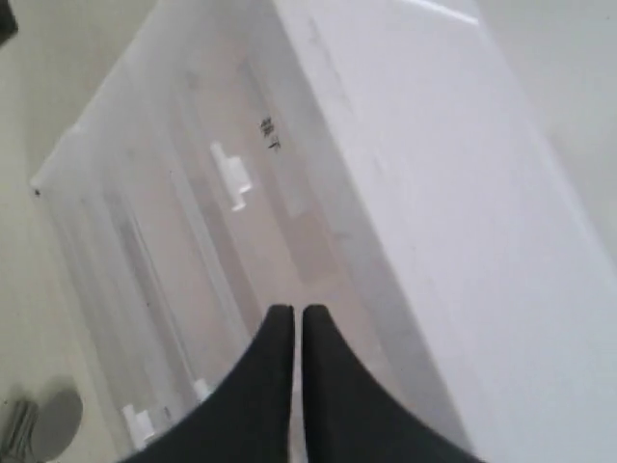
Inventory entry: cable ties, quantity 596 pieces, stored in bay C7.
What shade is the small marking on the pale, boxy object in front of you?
Dark, nearly black
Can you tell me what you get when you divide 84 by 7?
Dividing 84 by 7 gives 12.
dist the surface at (616, 188) to the surface at (398, 25)? In m, please.
0.356
Looking at this photo, what's the depth of the surface at (15, 71)? In m, please.
0.334
How far is the surface at (199, 42) from the point seen at (362, 319)? In m, please.
0.130
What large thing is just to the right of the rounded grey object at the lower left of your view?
The rounded grey object is next to the large pale, boxy object.
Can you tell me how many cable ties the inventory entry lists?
The entry lists 596 pieces.
For this image, determine the depth of the point seen at (362, 319). In m, please.
0.162
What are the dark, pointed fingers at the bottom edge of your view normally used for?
Gripping and holding objects
